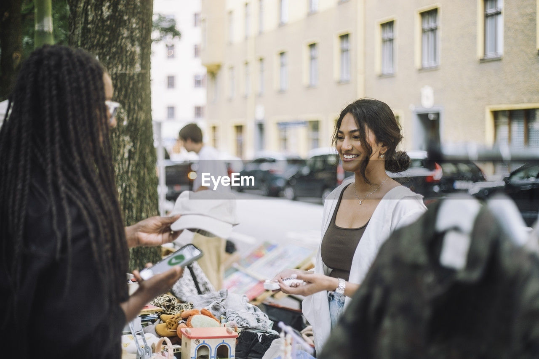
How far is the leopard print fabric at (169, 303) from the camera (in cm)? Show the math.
Edge pixels: (150, 303), (192, 307)
True size ≈ 27.7 cm
Apparent size = √((192 - 150)² + (307 - 303)²) = 42 px
Focal length ≈ 550 px
Depth = focal length · true size / apparent size = 550 · 27.7 / 42 = 362.7 cm
